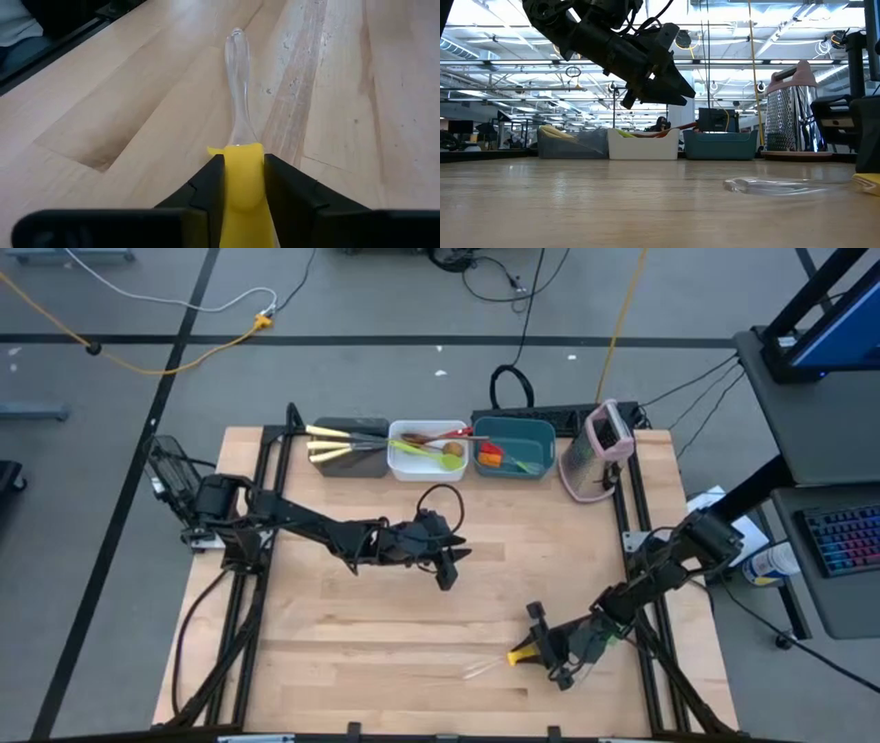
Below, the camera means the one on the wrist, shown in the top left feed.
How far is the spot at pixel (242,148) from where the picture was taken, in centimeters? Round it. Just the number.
10
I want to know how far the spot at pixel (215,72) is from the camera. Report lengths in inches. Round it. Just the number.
6
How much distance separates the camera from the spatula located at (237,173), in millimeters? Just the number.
97
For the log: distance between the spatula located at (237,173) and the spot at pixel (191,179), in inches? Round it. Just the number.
1
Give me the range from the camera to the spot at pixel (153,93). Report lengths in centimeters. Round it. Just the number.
13
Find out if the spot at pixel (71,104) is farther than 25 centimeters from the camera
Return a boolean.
False
